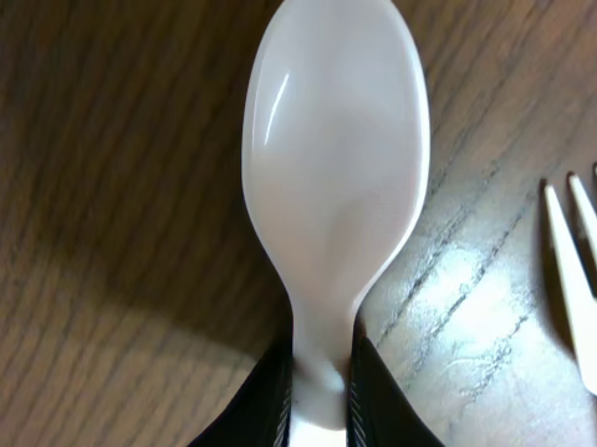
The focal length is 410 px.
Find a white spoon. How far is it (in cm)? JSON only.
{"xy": [337, 117], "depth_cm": 7.0}
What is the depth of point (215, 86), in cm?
7.3
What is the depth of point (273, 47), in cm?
6.7
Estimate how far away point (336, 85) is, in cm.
6.8
